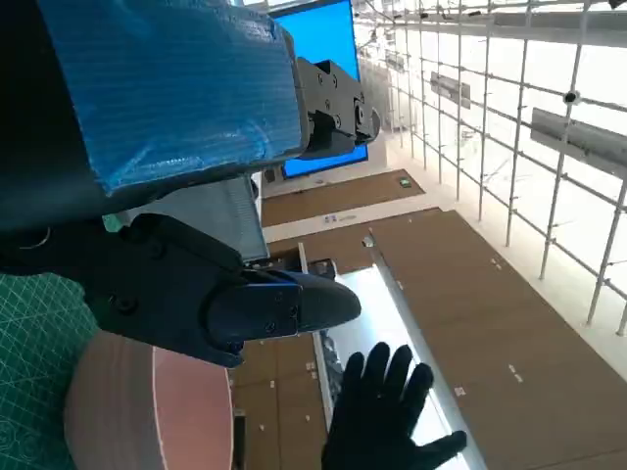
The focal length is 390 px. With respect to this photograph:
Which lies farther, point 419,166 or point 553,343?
point 419,166

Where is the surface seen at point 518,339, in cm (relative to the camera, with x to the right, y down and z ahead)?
(141.2, 69.8, 260.9)

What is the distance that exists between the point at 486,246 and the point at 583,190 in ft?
2.795

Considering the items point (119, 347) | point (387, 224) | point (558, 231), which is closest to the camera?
point (119, 347)

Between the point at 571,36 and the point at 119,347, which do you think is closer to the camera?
the point at 119,347

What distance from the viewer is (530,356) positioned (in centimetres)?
248.8

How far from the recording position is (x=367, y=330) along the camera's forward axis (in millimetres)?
2966

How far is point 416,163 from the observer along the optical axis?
5072 mm

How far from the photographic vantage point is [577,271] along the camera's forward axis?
3056 millimetres

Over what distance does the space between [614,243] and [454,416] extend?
1.812 m

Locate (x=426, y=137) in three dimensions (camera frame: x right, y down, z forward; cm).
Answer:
(146.4, -127.8, 490.8)

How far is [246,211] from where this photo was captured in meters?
1.129

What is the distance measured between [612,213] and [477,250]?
100.1 centimetres

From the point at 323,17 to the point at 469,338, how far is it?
2305 mm

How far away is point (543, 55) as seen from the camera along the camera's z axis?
123.23 inches

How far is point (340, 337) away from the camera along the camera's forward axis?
2958 millimetres

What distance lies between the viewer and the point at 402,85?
5012 millimetres

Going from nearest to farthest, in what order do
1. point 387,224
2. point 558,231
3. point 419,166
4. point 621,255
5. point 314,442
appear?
point 314,442 < point 621,255 < point 558,231 < point 387,224 < point 419,166

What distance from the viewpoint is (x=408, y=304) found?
3.029m

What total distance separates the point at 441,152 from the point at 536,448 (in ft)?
11.183

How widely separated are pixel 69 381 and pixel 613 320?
10.865ft

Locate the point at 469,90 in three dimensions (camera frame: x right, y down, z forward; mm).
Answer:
(1677, -1565, 4065)

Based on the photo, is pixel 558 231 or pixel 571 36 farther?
pixel 558 231
